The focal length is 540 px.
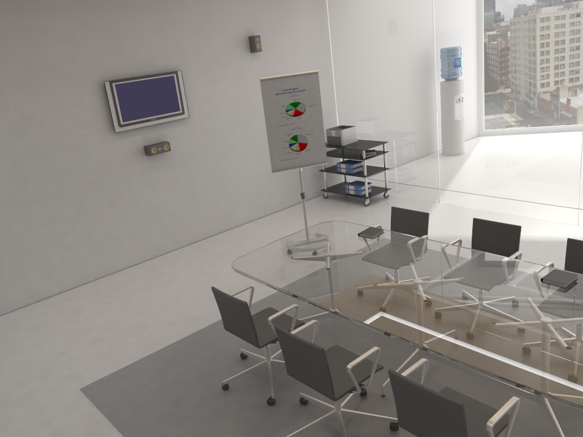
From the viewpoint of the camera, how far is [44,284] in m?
6.06

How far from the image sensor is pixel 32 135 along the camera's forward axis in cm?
572

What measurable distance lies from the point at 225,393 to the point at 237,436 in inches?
19.5

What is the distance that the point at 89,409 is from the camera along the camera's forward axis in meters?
4.05

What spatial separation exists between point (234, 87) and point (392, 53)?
88.9 inches

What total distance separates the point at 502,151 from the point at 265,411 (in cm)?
462

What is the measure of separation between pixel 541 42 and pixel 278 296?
13.3ft

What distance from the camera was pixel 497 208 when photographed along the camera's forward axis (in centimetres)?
702

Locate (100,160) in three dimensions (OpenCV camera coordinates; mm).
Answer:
(-2225, -679, 6245)

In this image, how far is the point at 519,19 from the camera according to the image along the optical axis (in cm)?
611

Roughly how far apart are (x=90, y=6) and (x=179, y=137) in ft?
5.90

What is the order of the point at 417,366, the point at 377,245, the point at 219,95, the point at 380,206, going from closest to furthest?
the point at 417,366
the point at 377,245
the point at 219,95
the point at 380,206

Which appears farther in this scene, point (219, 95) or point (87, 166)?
point (219, 95)

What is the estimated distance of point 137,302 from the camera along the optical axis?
18.8ft

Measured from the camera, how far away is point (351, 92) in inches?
327

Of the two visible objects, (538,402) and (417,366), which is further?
(538,402)

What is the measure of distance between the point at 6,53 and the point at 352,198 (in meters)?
5.04

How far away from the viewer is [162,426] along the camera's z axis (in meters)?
3.77

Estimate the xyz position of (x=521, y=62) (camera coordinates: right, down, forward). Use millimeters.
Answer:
(2654, -1805, 6235)

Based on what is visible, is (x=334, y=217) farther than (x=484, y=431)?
Yes

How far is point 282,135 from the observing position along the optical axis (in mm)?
6056

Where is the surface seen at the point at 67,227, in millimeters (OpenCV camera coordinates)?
(-2550, 97, 6127)

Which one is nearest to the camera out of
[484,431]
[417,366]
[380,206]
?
[484,431]
